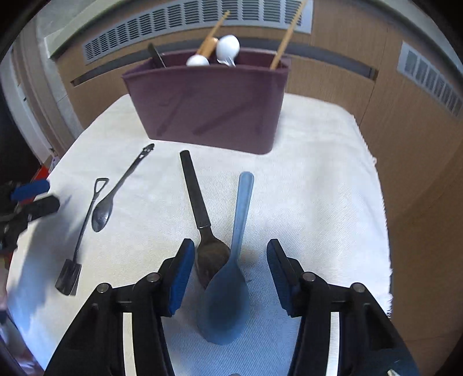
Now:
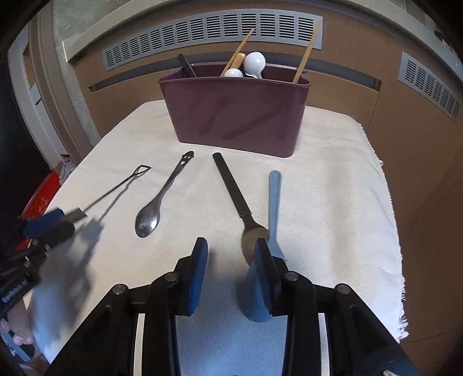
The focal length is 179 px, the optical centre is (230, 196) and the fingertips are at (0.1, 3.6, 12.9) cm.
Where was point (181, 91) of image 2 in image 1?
[147, 84]
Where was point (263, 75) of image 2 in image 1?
[237, 61]
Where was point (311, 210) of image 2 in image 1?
[286, 220]
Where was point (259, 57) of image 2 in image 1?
[232, 42]
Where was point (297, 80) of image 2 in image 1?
[276, 66]
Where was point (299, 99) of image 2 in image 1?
[276, 87]
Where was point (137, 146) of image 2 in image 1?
[109, 145]
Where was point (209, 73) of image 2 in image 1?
[179, 62]
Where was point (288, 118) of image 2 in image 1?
[264, 110]
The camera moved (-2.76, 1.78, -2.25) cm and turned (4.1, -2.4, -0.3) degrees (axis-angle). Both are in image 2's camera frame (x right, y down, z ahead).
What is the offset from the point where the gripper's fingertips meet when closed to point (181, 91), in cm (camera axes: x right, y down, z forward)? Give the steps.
In image 1: (147, 84)
Lens distortion: too large to triangulate
Depth ≈ 18.4 cm
Right of the camera ≈ -6.0 cm
Down from the camera ≈ -12.8 cm
From the fingertips = (right, down, depth) − fingertips = (-6.0, -12.8, 18.4) − (0.1, 3.6, 12.9) = (-6.1, -16.4, 5.5) cm
Between the fingers? no
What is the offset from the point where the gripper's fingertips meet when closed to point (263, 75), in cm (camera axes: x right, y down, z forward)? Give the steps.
In image 1: (237, 61)
Lens distortion: too large to triangulate
Depth ≈ 20.5 cm
Right of the camera ≈ 4.6 cm
Down from the camera ≈ -16.9 cm
From the fingertips = (right, down, depth) − fingertips = (4.6, -16.9, 20.5) − (0.1, 3.6, 12.9) = (4.5, -20.5, 7.6) cm
Between the fingers? no
